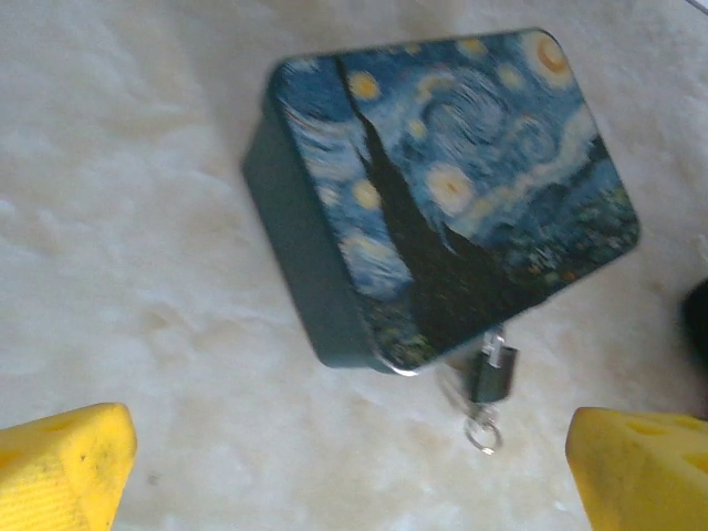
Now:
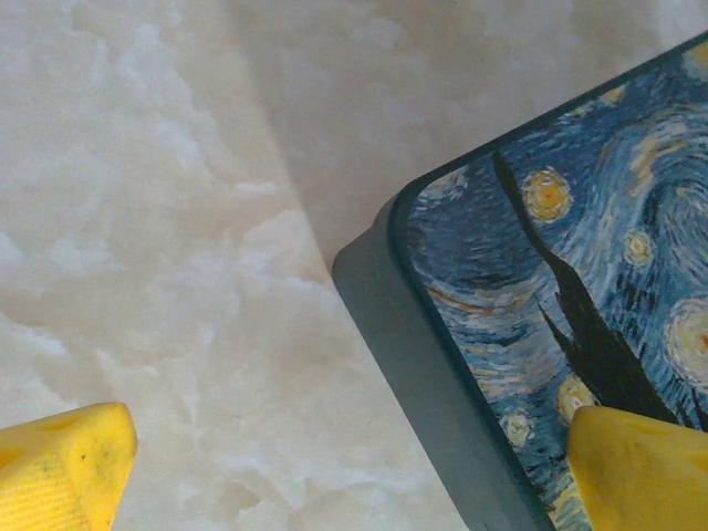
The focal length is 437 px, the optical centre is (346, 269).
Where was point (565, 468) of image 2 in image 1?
[355, 225]
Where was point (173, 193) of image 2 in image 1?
[100, 105]
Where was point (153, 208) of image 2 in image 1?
[85, 114]
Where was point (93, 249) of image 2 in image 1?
[36, 139]
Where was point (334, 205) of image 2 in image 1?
[225, 124]
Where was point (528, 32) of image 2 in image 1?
[366, 23]
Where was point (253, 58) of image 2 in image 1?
[162, 19]
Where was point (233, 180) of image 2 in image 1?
[148, 101]
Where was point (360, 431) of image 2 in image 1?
[246, 280]
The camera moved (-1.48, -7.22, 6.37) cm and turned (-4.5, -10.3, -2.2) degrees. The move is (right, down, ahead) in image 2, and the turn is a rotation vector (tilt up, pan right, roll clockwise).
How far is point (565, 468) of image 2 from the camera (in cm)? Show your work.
Same point in image 1: (355, 225)
Lens distortion: small
With the camera's turn undone = (355, 225) rotated by (4.5, 10.3, 2.2) degrees = (438, 191)
Shift in y = 191 − 468 = -277 px
Pixels from centre = 191 − 269 = -78 px
Depth = (focal length × move down − pixels from centre × move ahead) ÷ shift = (437 × (-7.22) − (-78) × 6.37) ÷ (-277) = (-3155.14 − (-496.86)) ÷ (-277) = -2658.28 ÷ (-277) = 9.6 cm
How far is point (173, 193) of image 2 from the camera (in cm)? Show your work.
Same point in image 1: (100, 105)
Lens distortion: small
With the camera's turn undone = (100, 105) rotated by (4.5, 10.3, 2.2) degrees = (195, 72)
Shift in y = 72 − 193 = -121 px
Pixels from centre = 72 − 269 = -197 px
Depth = (focal length × move down − pixels from centre × move ahead) ÷ shift = (437 × (-7.22) − (-197) × 6.37) ÷ (-121) = (-3155.14 − (-1254.89)) ÷ (-121) = -1900.25 ÷ (-121) = 15.7 cm
